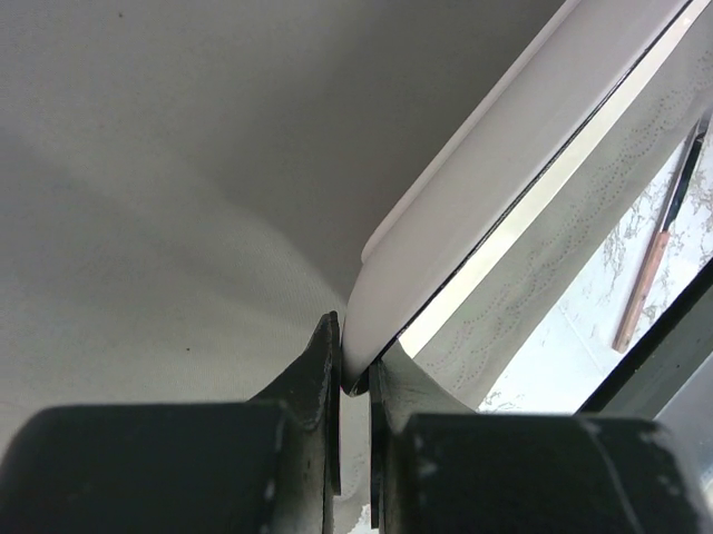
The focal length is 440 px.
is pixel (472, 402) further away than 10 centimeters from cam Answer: Yep.
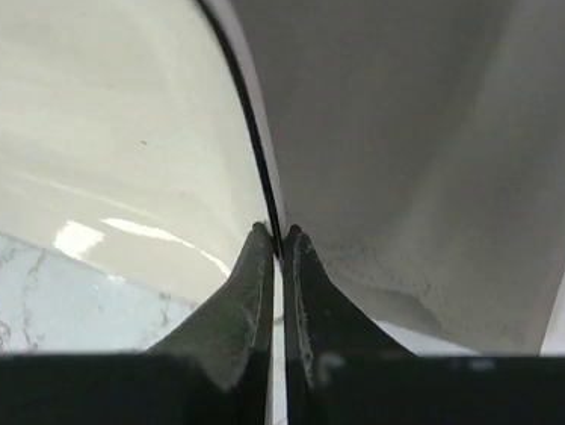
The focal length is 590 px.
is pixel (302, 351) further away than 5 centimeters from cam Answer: Yep.
